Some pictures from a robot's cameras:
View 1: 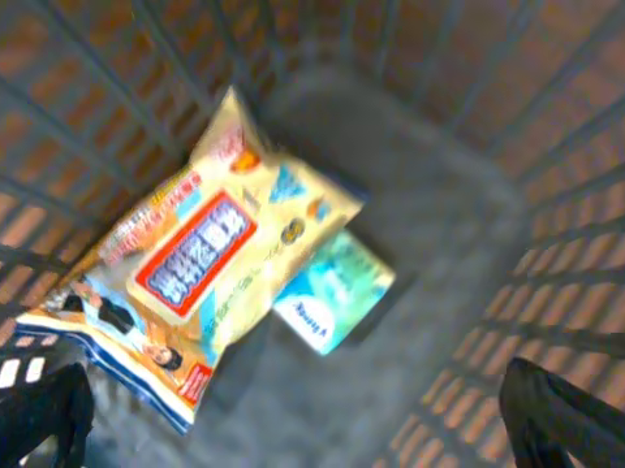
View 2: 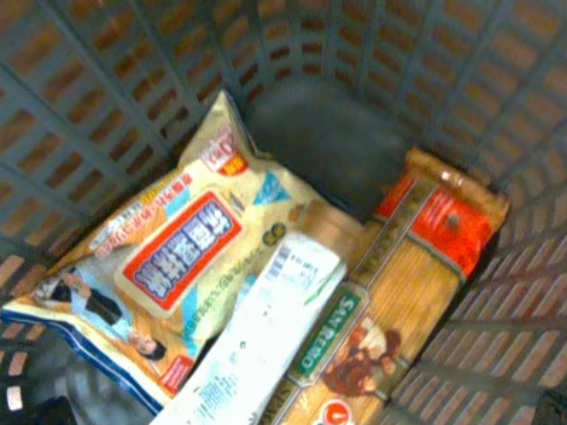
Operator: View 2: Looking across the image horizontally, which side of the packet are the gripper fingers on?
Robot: left
